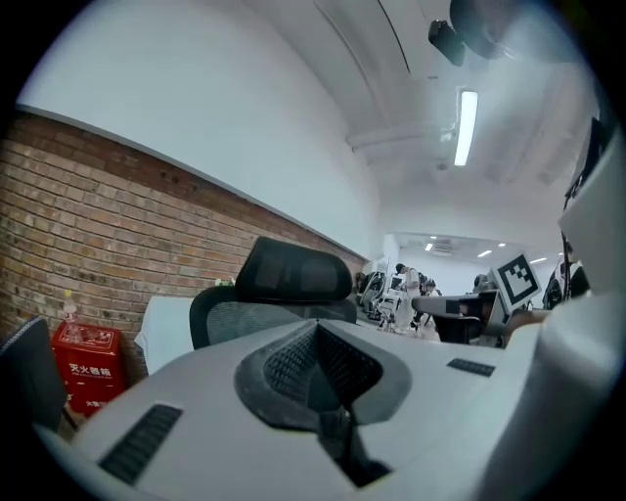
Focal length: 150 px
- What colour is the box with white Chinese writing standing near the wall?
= The box is red.
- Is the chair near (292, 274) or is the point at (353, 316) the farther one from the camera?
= point at (353, 316)
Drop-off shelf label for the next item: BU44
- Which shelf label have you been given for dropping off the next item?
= The drop-off shelf label is BU44.
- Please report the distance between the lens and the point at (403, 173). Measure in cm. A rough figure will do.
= 235
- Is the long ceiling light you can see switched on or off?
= The long ceiling light is switched on.
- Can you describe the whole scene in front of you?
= I'm looking through a wide, round-edged view at an indoor workspace with a wall that is brick below and white above. A dark office chair with a headrest stands in the middle, and a box with Chinese writing sits at the left. Further back on the right there is a black-and-white square marker and a cluttered area with equipment under ceiling lights.
